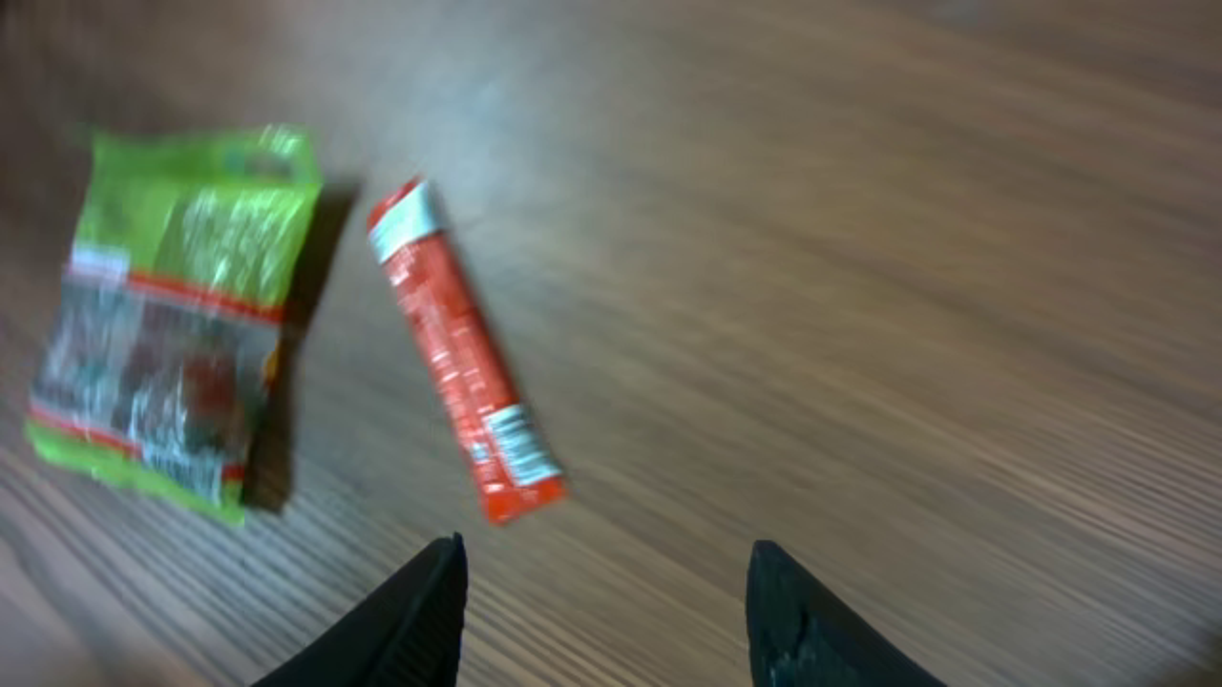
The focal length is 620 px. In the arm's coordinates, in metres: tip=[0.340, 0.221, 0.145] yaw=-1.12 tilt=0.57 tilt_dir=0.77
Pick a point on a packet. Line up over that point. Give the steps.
Packet: pixel (159, 363)
Spot straight below the gripper: (684, 472)
Offset right in the picture ~ -0.230 m
Offset up in the picture ~ 0.044 m
Picture right, in the arm's axes = (cos(yaw), sin(yaw)) = (cos(-1.12), sin(-1.12)) = (0.436, -0.900)
Picture up, in the arm's axes = (-sin(yaw), cos(yaw)) = (0.900, 0.436)
Move = offset right * picture right + offset up * picture up = -0.230 * (0.436, -0.900) + 0.044 * (0.900, 0.436) = (-0.061, 0.226) m
Target = tip + move = (0.340, 0.221) + (-0.061, 0.226) = (0.279, 0.447) m
Distance to move = sqrt((-0.061)**2 + 0.226**2) = 0.234 m
Lined up to begin with (within 0.02 m)? 0.234 >= 0.02, so no
